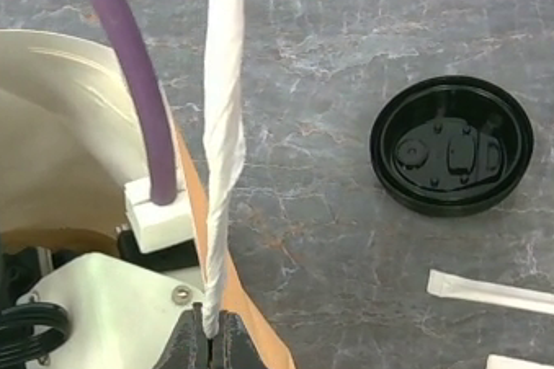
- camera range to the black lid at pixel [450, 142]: 0.390 m
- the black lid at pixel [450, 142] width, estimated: 0.090 m
